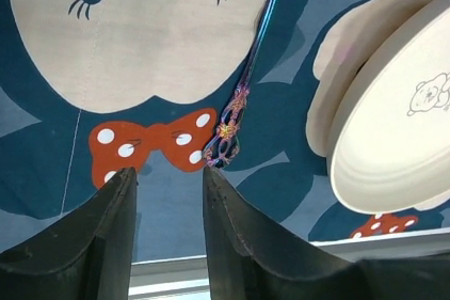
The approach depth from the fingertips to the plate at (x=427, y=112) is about 12.0cm.
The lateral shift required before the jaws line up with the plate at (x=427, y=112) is 18.8cm to the right.
